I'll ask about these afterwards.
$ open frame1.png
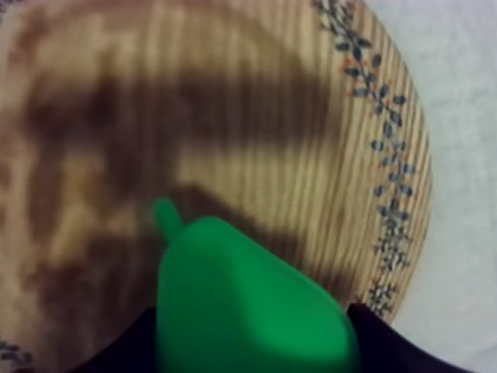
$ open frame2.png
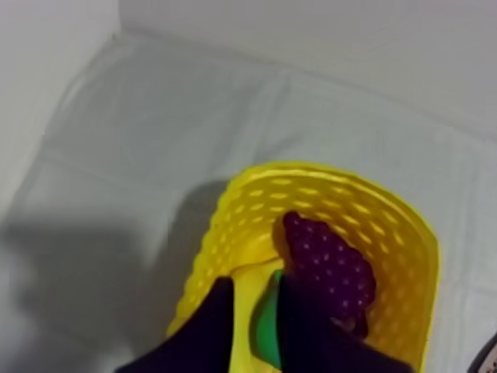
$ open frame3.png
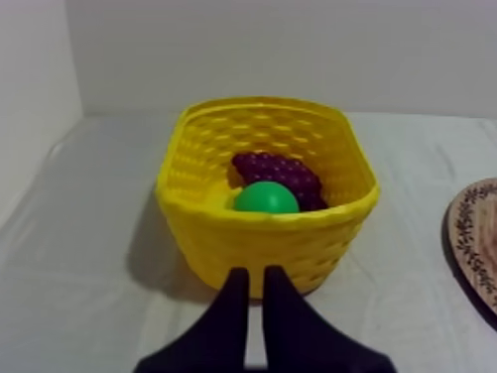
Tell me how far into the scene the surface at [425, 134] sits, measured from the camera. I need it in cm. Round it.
Approximately 59 centimetres.
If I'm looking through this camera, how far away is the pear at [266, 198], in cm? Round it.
Approximately 38 centimetres.
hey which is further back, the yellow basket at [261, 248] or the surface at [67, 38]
The surface at [67, 38].
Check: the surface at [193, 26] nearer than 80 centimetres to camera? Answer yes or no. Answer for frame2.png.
Yes.
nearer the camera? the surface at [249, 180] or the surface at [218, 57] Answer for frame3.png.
The surface at [249, 180].
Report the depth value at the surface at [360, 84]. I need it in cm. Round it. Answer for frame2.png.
Approximately 51 centimetres.
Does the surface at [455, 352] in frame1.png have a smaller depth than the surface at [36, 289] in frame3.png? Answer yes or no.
Yes.
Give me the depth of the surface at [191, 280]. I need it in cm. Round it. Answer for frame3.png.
Approximately 37 centimetres.
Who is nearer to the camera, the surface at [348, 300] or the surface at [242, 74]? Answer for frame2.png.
The surface at [348, 300].
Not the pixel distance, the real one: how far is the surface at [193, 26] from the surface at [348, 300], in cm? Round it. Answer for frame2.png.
Approximately 41 centimetres.
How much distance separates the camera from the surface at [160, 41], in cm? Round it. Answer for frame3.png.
Approximately 63 centimetres.
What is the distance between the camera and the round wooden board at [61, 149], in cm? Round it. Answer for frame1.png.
Approximately 20 centimetres.
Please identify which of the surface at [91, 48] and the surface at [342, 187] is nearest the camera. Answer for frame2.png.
The surface at [342, 187].
